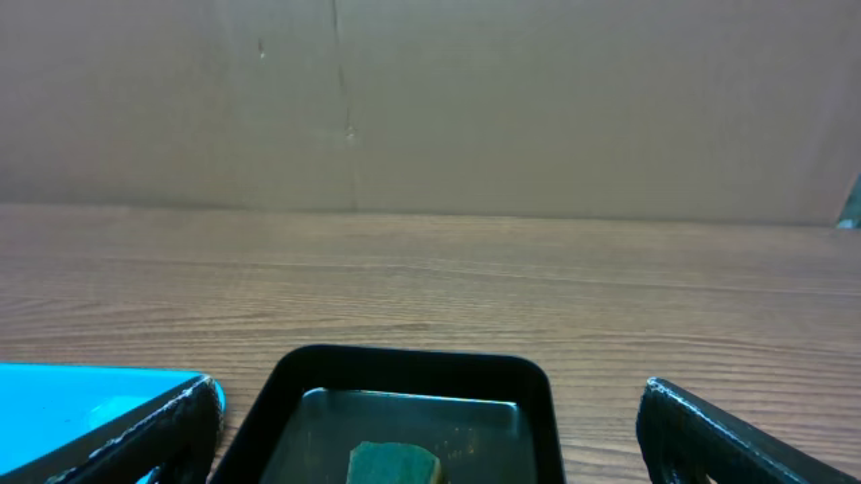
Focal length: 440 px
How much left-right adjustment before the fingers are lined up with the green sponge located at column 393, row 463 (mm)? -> Best guess: 19 mm to the left.
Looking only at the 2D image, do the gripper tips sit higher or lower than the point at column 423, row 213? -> The gripper tips are lower in the 2D image.
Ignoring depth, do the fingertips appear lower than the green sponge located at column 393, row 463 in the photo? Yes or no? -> No.
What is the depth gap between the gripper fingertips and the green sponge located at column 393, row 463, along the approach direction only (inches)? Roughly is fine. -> Around 4 in to go.
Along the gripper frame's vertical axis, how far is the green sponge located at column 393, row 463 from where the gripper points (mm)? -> The TCP, moving up or down in gripper coordinates to center on the green sponge located at column 393, row 463, needs to go 145 mm down.
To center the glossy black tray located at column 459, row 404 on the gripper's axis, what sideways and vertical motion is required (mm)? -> Move the gripper 23 mm to the right and 171 mm down.
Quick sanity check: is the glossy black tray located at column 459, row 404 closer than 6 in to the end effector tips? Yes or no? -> no
